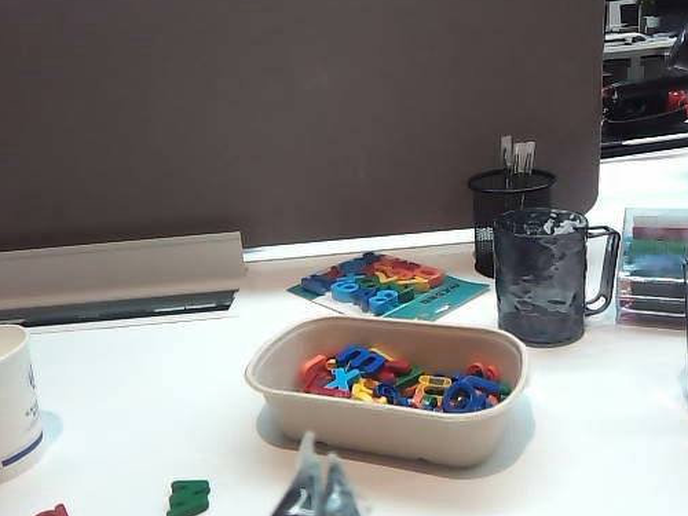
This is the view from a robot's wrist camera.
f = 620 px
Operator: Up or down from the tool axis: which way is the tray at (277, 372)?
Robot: Down
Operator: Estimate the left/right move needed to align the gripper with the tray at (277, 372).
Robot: Left 7.1 cm
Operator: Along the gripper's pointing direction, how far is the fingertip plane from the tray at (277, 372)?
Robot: 26.8 cm
